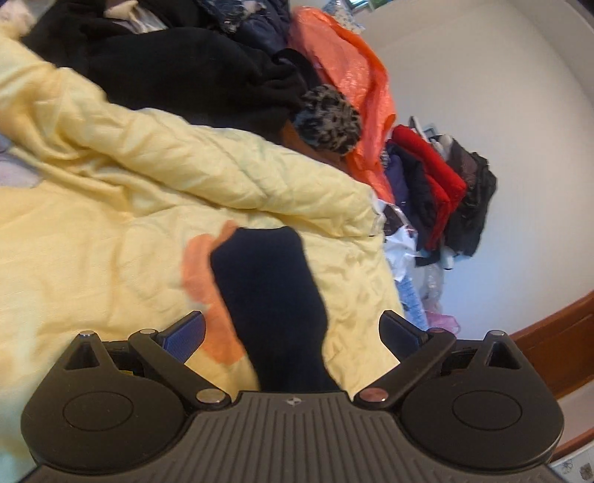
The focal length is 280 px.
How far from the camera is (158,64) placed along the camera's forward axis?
6.00 inches

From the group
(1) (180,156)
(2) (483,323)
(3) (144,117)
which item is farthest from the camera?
(2) (483,323)

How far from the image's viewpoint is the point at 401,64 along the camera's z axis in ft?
6.196

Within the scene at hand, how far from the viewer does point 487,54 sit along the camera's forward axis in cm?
147.7

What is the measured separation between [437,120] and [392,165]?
1.014m

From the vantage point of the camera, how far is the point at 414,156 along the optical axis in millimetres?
1320

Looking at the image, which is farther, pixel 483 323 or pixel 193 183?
pixel 483 323

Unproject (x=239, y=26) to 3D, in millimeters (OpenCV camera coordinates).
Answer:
(-84, -345, 327)

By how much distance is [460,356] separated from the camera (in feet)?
0.258

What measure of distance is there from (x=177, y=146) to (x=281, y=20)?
1.660ft

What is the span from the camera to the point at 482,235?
1743mm

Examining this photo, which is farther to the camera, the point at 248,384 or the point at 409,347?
the point at 248,384

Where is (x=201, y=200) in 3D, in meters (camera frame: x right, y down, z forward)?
(-0.068, -0.034, 0.195)

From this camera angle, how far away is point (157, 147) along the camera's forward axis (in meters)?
0.151

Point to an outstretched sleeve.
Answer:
[267,290]

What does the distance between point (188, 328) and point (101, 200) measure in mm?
99

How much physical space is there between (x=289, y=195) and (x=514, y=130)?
2308 millimetres

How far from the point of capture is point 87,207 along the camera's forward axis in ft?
0.379
